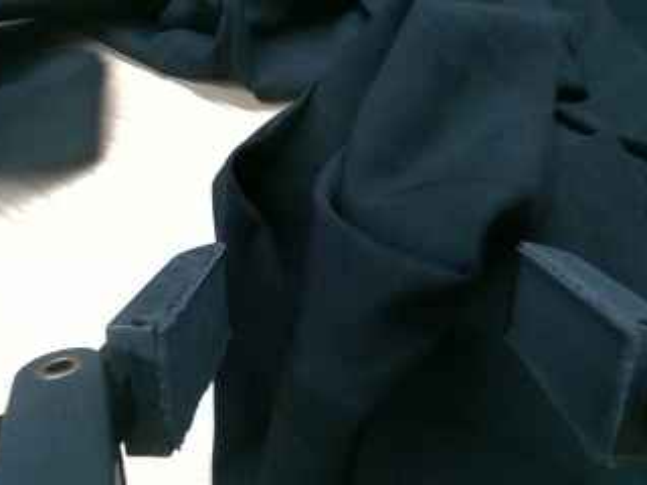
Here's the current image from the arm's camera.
closest to lens, pixel (41, 47) or pixel (191, 138):
Pixel (191, 138).
pixel (5, 310) observed depth:
147mm.
3D dist pixel (41, 47) to pixel (170, 57):
75mm.
camera-to-pixel (77, 59) distance:
222mm.
distant one of pixel (152, 134), pixel (65, 29):
Pixel (65, 29).
